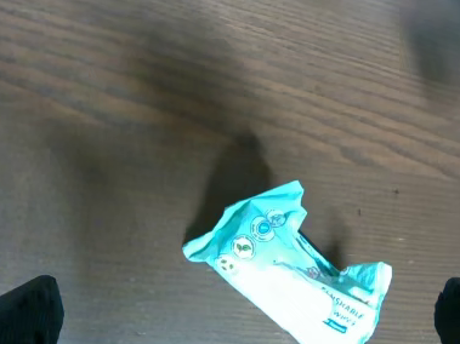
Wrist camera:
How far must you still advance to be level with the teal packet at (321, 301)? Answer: 8.6 cm
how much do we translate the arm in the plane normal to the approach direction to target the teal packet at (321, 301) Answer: Right 4.0 cm / down 8.9 cm
